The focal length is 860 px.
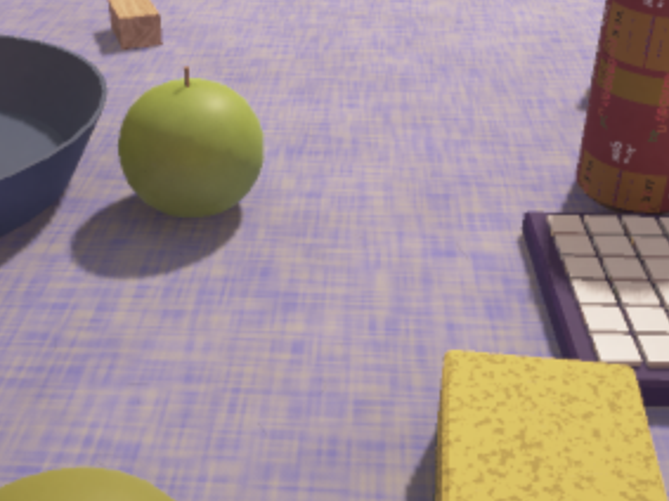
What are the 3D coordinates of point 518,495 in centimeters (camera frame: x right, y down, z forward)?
(5.5, 7.2, 25.9)

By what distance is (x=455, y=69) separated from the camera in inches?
25.34

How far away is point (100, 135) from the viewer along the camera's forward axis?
1.774 feet

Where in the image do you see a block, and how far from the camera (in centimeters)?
(135, 22), 65.8 centimeters

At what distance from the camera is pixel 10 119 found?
0.549 meters

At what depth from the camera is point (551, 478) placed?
264mm

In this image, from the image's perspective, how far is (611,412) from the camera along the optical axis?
0.288 metres

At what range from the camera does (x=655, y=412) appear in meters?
0.345

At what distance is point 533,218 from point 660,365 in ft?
0.380

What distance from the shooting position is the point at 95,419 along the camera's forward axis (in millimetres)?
337

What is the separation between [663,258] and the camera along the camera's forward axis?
0.409 m

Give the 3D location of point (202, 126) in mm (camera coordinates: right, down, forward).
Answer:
(-64, -61, 418)
